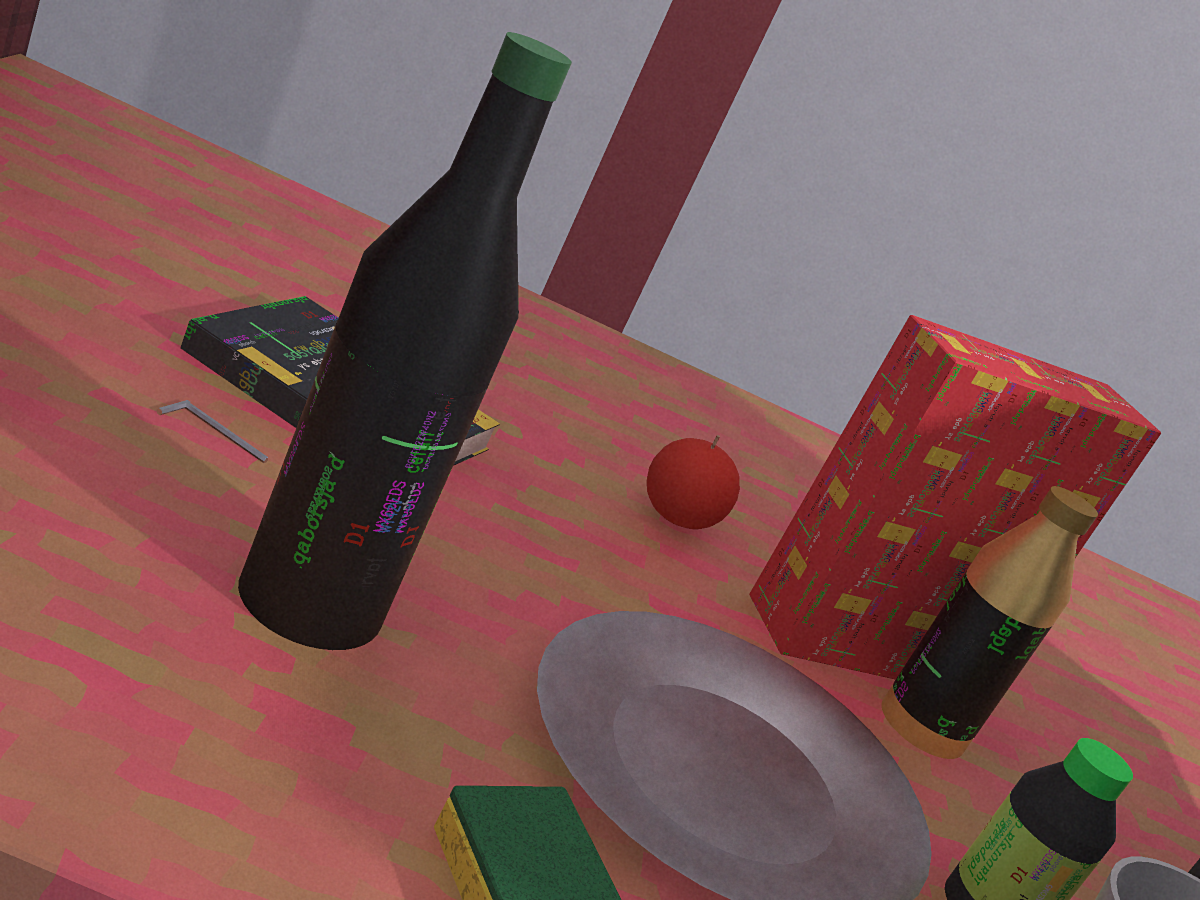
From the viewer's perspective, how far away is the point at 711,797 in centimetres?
69.1

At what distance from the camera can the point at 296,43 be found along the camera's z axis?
10.146 feet

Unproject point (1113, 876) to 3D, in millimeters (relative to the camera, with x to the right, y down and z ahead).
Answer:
(224, 186, 596)

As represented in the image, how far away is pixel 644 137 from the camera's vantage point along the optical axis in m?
1.908

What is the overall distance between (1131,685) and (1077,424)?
328 millimetres

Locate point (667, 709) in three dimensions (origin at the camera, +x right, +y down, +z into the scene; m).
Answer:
(0.037, 0.141, 0.742)

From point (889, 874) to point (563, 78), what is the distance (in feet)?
1.365

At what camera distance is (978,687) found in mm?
807

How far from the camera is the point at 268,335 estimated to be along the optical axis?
0.886 meters

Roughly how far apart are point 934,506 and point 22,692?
51.4 cm

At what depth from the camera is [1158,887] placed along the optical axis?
626mm

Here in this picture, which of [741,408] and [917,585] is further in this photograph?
[741,408]

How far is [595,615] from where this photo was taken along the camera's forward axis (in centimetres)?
76.8

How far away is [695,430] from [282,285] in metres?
0.347

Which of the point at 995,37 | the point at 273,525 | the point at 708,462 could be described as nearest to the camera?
the point at 273,525

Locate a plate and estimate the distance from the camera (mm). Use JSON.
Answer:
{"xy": [730, 762], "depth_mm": 724}

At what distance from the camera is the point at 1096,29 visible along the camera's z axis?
9.201 ft

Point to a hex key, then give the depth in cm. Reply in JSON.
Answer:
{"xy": [214, 425], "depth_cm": 80.0}

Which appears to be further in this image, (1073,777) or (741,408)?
(741,408)
